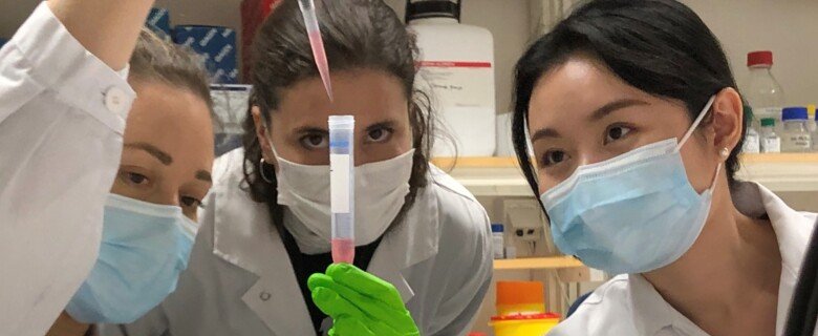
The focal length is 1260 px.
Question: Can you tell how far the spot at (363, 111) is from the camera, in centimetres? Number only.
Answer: 107.0

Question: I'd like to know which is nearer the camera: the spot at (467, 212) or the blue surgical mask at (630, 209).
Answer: blue surgical mask at (630, 209)

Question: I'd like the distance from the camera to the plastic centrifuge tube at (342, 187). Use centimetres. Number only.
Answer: 90.8

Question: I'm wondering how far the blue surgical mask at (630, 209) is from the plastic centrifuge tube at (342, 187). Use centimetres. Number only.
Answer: 26.5

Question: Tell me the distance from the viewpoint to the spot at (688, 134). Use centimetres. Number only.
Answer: 103.9

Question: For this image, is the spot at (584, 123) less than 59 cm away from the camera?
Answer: no

